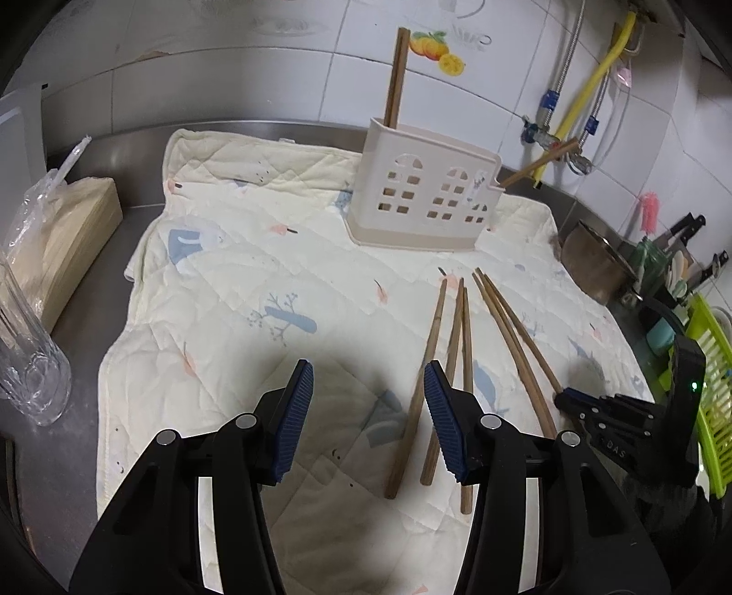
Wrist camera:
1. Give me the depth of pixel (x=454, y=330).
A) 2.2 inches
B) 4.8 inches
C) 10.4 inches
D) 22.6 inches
C) 10.4 inches
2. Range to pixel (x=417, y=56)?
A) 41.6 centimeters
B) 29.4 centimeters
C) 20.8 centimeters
B) 29.4 centimeters
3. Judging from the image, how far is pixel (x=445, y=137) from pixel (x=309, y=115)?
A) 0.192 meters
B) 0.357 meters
A) 0.192 meters
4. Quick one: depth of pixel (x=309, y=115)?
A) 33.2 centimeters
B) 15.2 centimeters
A) 33.2 centimeters
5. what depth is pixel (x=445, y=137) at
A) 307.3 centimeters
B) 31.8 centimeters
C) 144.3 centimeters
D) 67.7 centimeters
B) 31.8 centimeters
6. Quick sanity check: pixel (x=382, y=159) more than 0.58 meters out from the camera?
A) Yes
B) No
B) No
